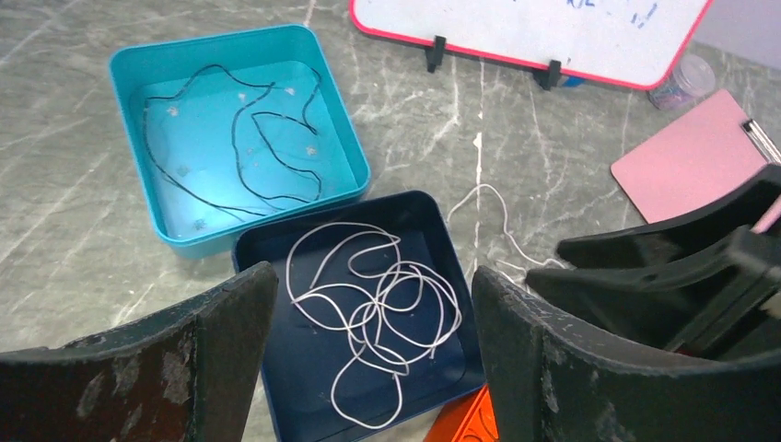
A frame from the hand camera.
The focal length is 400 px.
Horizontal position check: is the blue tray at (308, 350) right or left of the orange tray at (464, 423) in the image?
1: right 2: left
2

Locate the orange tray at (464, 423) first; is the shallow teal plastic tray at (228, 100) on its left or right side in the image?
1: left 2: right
1

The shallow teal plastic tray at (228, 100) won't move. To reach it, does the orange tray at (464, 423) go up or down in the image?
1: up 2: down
1

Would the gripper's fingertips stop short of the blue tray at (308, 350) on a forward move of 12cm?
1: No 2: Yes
1

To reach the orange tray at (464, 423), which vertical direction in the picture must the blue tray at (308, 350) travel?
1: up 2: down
2

